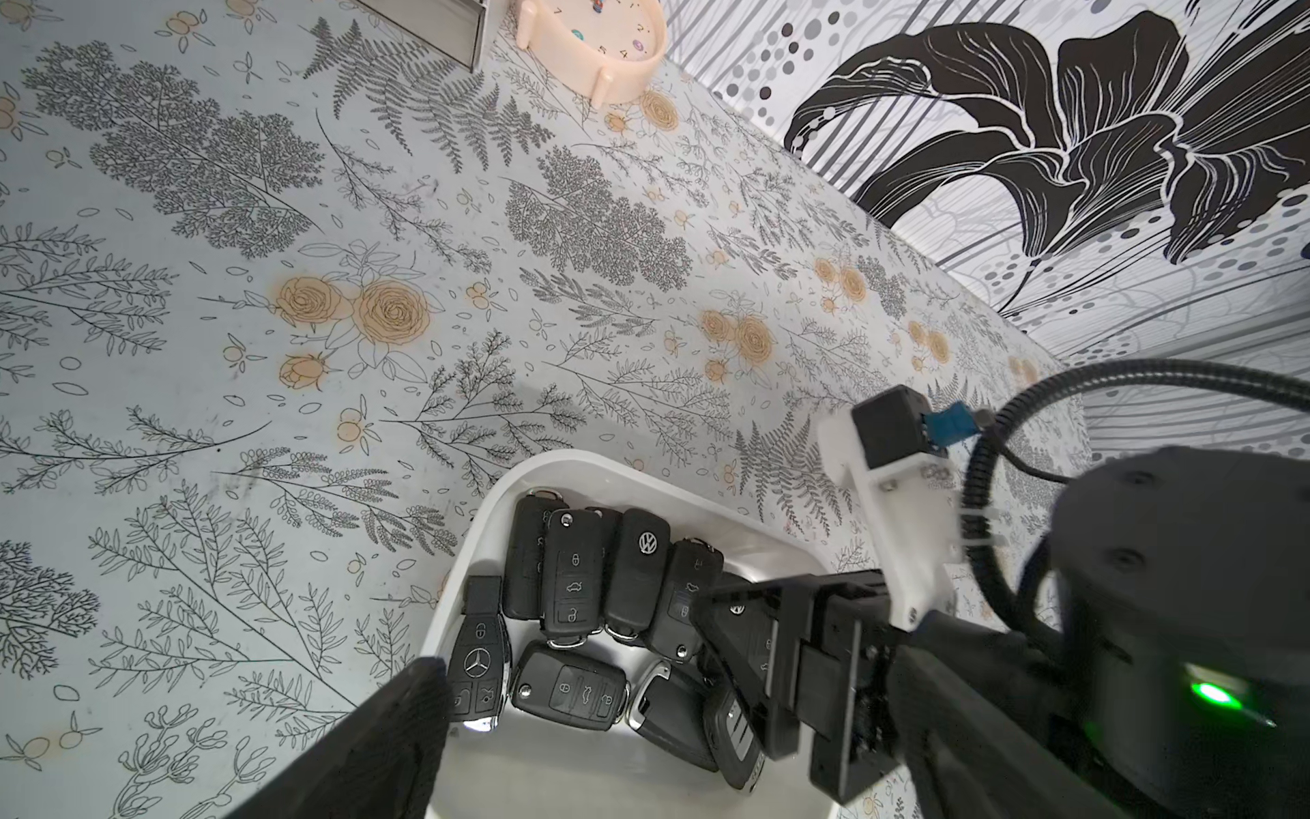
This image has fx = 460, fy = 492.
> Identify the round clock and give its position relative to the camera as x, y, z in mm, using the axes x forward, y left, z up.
377, 53, 283
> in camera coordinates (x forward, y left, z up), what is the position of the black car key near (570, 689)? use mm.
258, 52, -146
